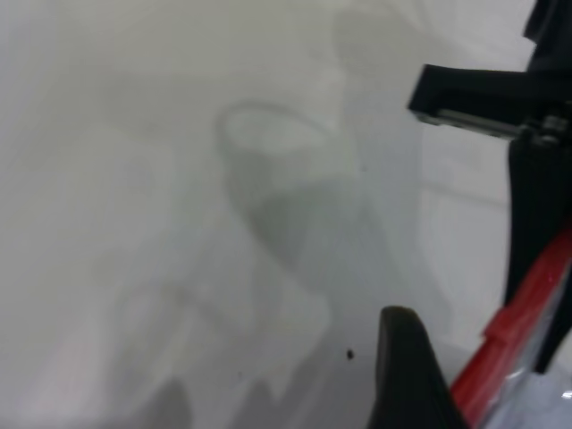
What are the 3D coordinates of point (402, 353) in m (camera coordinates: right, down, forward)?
(0.020, 0.024, 0.101)

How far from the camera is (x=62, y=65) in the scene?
279 mm

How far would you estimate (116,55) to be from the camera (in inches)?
11.66

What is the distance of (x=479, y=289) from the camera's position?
0.33 meters

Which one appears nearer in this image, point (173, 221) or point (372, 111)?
point (173, 221)

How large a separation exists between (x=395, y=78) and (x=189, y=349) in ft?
0.78

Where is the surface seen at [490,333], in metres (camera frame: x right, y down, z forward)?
(0.053, 0.030, 0.148)

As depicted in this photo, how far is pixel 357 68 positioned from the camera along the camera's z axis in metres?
0.37

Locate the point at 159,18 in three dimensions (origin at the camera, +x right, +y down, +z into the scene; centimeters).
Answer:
(-7.7, -11.7, 31.9)

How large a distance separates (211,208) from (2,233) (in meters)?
0.10

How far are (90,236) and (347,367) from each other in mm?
139

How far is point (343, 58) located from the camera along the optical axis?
372 millimetres

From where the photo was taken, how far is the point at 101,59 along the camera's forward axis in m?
0.29

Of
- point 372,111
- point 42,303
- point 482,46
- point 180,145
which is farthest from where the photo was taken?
point 482,46

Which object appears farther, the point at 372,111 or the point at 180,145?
the point at 372,111

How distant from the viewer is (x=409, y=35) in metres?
0.41

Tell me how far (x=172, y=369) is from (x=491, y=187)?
0.24m

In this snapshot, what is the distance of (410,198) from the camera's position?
0.34m

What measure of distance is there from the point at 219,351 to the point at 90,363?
5.5 centimetres

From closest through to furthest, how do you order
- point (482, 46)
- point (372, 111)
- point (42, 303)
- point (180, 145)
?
point (42, 303)
point (180, 145)
point (372, 111)
point (482, 46)

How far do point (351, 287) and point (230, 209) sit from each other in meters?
0.08

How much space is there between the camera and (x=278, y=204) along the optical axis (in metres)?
0.30
